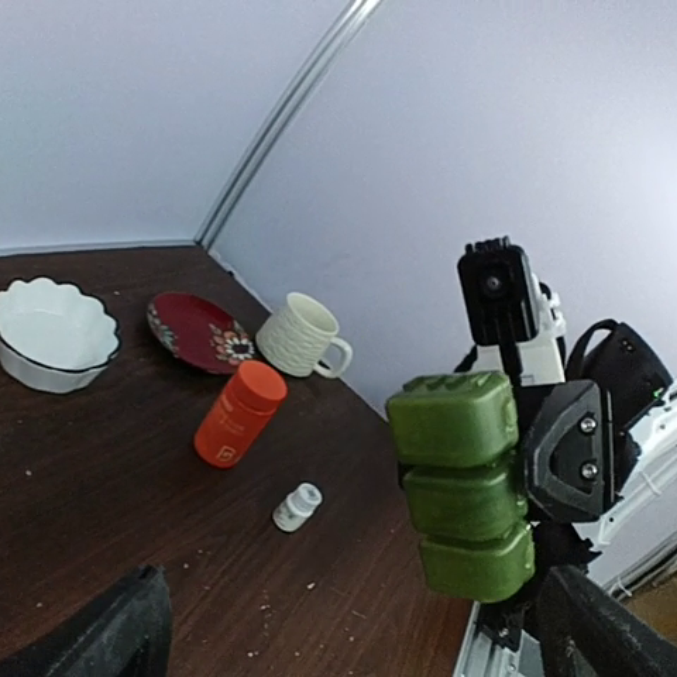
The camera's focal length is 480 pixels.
How far does the TCP still need to travel forward to reach the level of the white bottle near (302, 501)? Answer in a sentence.
Answer: The white bottle near (302, 501) is 27.3 cm ahead.
distance left right from fingers to the white bottle near (302, 501)? Tell me briefly.
Answer: 5.0 cm to the left.
